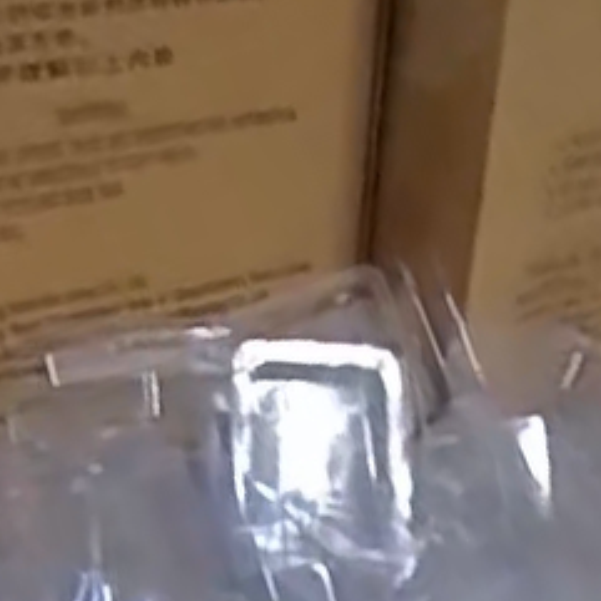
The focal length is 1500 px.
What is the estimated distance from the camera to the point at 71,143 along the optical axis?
0.595 meters

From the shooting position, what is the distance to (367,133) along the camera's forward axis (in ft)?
2.193

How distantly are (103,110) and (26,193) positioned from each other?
0.045 meters

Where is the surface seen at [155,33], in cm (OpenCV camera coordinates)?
(-5.8, -10.6, 59.4)

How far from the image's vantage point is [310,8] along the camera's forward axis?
0.619 metres

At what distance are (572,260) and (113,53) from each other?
24.1 centimetres

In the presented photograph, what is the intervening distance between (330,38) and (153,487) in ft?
0.663

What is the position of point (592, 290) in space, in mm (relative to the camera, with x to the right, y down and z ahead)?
(139, -5, 714)

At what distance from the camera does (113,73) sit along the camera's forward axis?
59.1cm

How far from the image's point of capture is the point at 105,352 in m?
0.617

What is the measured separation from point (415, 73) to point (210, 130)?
99 mm

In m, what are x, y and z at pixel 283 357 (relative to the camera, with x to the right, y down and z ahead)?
(-0.007, 0.023, 0.613)

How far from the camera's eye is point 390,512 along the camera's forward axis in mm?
547

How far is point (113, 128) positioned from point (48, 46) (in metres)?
0.044

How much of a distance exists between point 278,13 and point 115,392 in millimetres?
170

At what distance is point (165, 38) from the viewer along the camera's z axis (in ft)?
1.960

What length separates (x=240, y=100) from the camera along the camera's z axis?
625mm

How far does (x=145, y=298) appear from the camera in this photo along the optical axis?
0.646 meters
